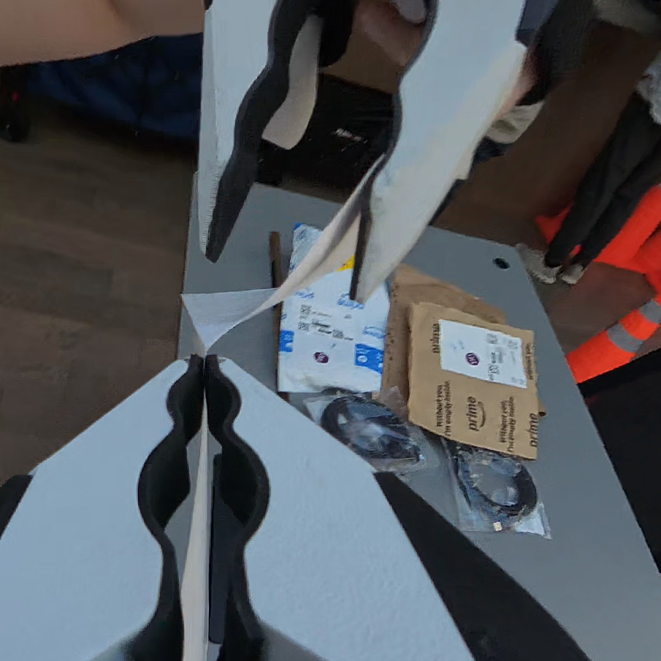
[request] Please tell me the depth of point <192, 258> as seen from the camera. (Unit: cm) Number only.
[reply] 105.0
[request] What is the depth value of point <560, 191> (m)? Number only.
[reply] 3.706
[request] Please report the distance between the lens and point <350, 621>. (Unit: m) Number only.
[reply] 0.069
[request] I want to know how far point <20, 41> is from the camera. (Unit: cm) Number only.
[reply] 37.2
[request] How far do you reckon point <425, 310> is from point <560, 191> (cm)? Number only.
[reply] 292.1
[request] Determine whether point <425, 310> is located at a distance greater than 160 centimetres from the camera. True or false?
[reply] False
